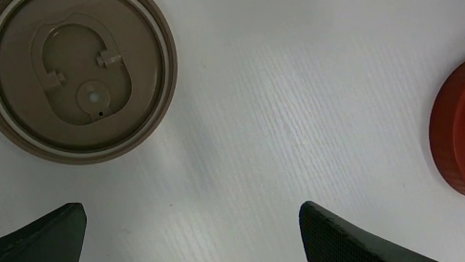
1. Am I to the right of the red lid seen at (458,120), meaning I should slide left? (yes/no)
No
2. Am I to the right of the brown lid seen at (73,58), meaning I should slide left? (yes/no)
Yes
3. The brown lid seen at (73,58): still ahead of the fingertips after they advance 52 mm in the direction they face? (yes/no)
Yes
